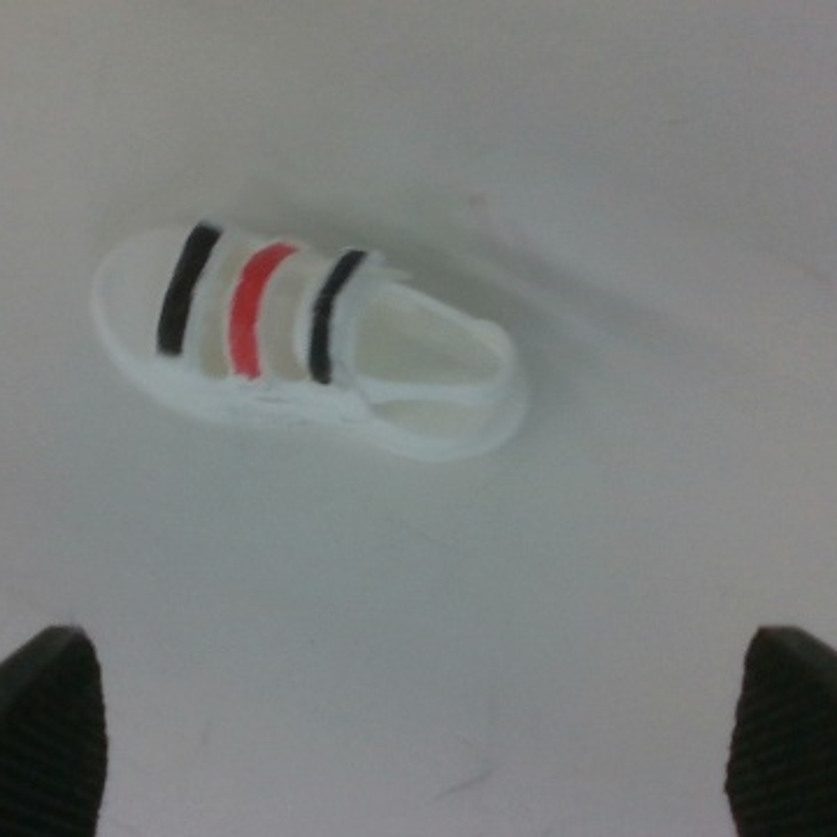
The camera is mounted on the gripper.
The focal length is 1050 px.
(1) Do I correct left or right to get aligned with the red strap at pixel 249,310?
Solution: Left.
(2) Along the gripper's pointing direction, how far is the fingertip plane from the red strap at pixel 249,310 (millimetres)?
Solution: 171 mm.
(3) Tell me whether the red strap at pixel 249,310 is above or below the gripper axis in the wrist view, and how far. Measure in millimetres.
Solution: Up: 4 mm.
